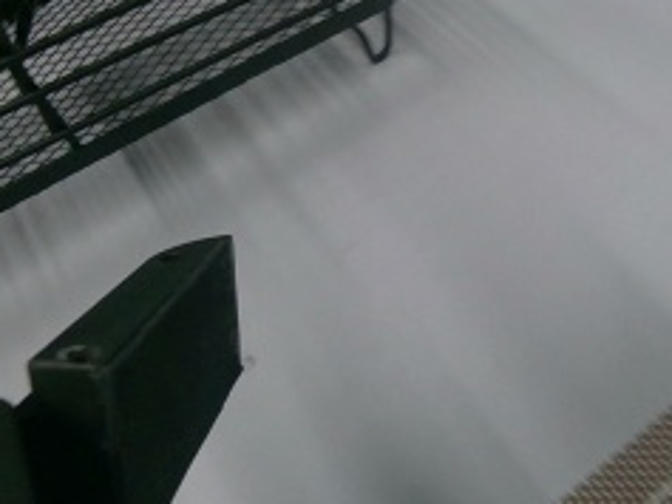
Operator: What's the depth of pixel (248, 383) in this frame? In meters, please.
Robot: 0.164 m.
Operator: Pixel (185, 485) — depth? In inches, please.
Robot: 6.1 in.
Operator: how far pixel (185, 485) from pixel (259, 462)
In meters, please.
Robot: 0.018 m.
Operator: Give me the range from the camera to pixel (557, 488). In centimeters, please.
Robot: 13.7 cm.
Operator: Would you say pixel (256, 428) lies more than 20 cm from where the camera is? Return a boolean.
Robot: False
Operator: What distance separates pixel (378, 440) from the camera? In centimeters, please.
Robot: 15.0 cm.
